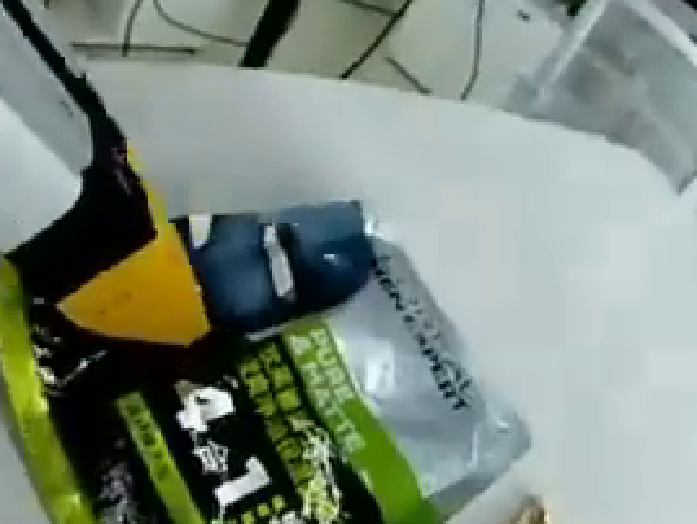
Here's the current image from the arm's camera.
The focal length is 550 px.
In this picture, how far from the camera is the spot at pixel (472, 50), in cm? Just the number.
253.5
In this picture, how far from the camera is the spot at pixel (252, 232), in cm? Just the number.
17.1
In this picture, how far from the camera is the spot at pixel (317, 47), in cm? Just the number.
247.4
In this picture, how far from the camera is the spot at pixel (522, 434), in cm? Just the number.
19.7
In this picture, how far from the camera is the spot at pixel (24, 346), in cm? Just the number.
11.6
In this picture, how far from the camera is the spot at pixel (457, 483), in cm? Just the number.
16.2
